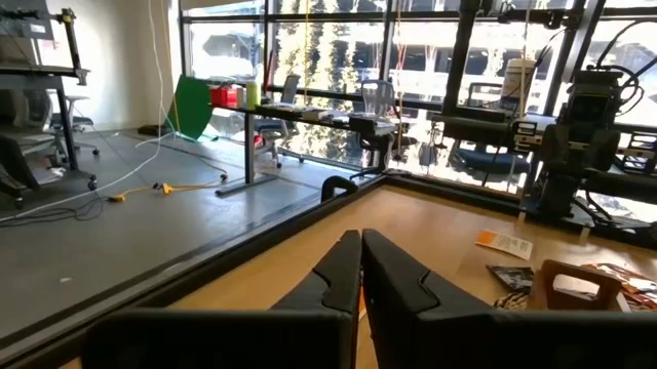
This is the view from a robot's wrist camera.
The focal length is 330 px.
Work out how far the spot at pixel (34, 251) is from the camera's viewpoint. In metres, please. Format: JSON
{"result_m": 1.89}
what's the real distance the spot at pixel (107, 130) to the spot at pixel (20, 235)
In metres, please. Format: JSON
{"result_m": 2.72}
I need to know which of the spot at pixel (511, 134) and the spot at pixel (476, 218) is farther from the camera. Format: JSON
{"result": "spot at pixel (476, 218)"}
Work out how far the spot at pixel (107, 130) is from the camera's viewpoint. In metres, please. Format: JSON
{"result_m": 4.32}
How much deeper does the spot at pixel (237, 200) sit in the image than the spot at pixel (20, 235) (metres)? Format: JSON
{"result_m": 0.80}
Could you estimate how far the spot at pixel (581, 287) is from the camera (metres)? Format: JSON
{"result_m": 0.39}
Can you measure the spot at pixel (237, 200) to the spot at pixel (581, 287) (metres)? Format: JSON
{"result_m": 2.67}
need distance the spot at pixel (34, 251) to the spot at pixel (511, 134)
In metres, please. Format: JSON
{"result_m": 2.45}
